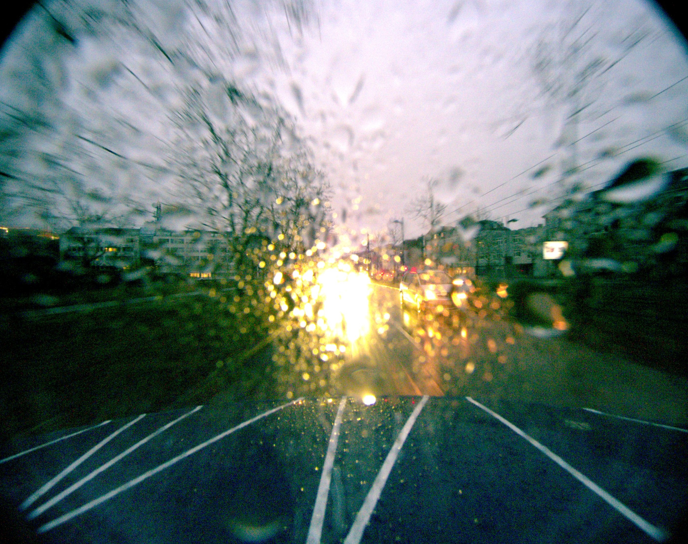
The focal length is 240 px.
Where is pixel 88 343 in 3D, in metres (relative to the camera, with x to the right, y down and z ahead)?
(-5.98, 1.60, 5.62)

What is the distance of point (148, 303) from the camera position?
44.1ft

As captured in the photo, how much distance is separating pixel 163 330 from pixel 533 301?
14.5m

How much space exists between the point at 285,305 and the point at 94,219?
34029 millimetres

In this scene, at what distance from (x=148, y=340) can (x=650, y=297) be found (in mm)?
19956

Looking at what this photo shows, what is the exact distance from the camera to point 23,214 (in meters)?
6.31

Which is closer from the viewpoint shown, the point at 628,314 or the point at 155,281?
the point at 628,314

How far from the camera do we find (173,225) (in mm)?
11735

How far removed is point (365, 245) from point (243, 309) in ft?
124

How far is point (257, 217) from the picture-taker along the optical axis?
13.9 metres

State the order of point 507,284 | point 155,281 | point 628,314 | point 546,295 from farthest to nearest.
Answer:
point 155,281
point 507,284
point 546,295
point 628,314

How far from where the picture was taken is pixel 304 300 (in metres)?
13.8

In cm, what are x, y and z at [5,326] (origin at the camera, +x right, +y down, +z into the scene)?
(-1055, 161, 749)

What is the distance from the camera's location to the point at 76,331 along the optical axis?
6964 millimetres

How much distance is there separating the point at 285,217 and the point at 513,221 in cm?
2171

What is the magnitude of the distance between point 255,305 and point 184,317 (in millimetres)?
3572

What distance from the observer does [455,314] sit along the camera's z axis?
8.91 meters

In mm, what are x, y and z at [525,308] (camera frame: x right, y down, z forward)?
(6923, 1291, 9256)

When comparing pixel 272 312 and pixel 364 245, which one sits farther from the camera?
pixel 364 245

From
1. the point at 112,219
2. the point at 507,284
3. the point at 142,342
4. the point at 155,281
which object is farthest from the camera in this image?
the point at 155,281

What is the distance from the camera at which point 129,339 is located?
6022mm

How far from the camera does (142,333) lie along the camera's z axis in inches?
262

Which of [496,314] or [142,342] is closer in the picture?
[142,342]
